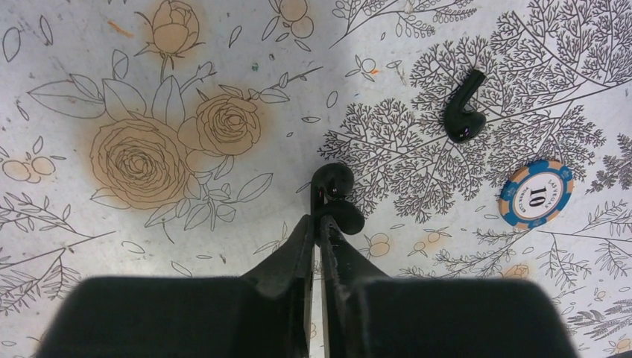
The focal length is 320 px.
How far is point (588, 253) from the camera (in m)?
0.195
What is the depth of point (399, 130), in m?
0.146
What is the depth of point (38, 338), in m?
0.167
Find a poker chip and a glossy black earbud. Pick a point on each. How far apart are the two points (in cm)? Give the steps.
Poker chip: at (536, 192), depth ≈ 16.7 cm
Glossy black earbud: at (463, 122), depth ≈ 13.6 cm
Gap across the image ≈ 6.0 cm
Depth gap = 16.7 − 13.6 = 3.1 cm
Total distance = √(gap across the image² + depth gap²) = √(6.0² + 3.1²) = 6.8 cm
